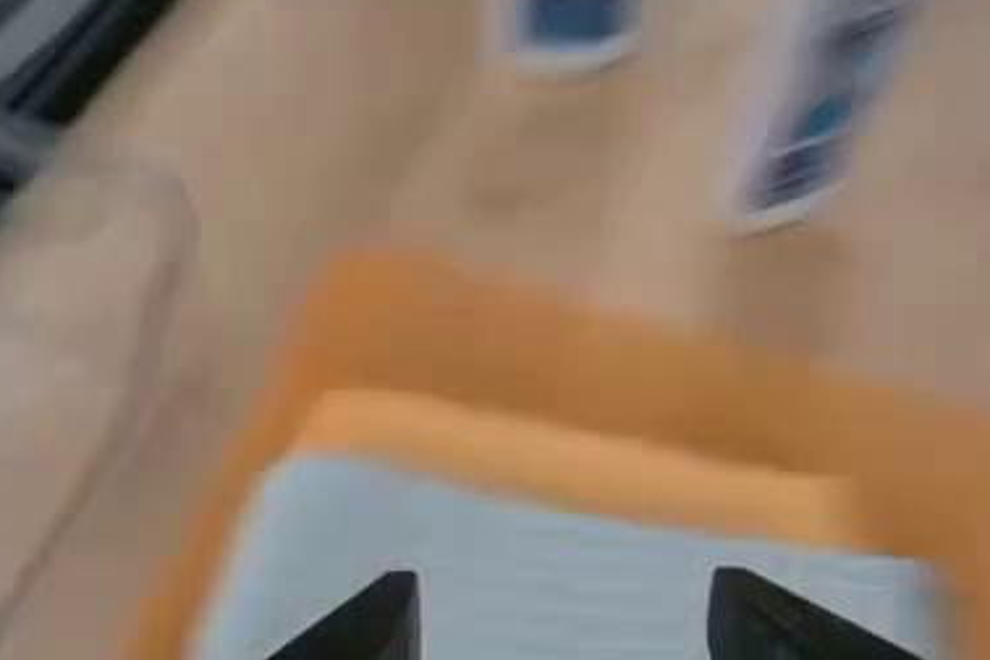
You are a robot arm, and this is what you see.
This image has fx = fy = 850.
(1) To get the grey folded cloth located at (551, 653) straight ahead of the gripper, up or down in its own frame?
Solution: down
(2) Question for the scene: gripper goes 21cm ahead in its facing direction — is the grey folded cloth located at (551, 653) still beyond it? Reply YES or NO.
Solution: NO
